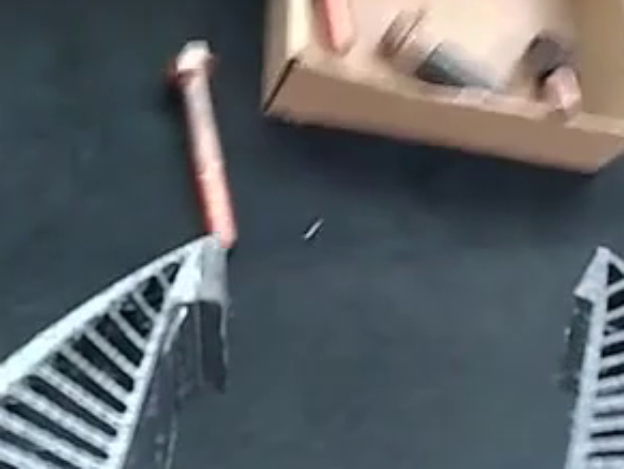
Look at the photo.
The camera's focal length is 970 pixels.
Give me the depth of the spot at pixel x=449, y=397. About 33.3cm.
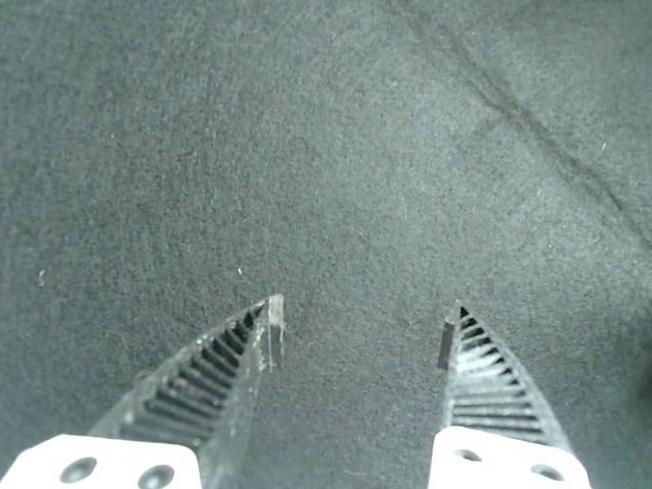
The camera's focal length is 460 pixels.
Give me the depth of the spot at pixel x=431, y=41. About 24.8cm.
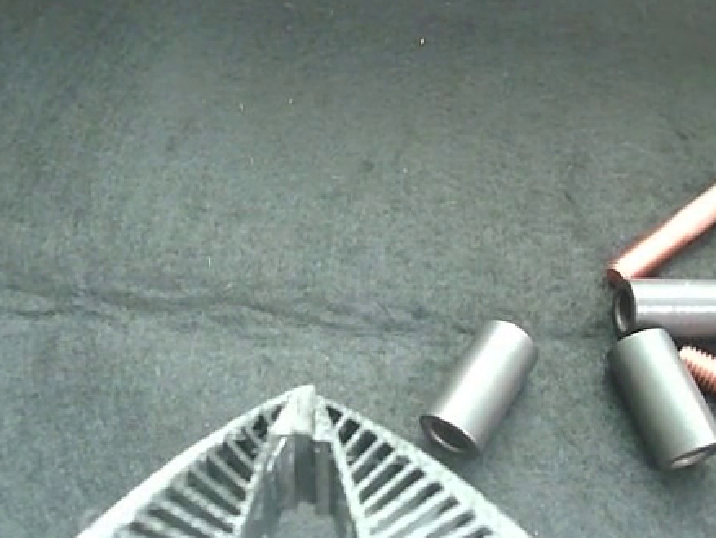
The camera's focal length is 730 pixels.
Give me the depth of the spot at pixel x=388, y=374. About 19.0cm.
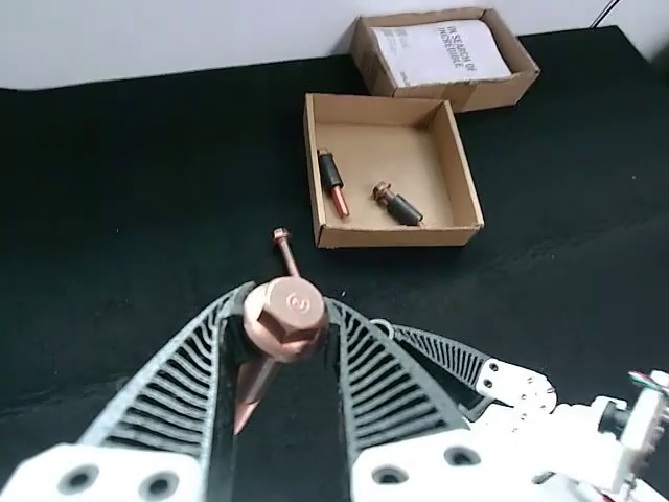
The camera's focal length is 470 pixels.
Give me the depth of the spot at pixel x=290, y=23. About 58.8cm.
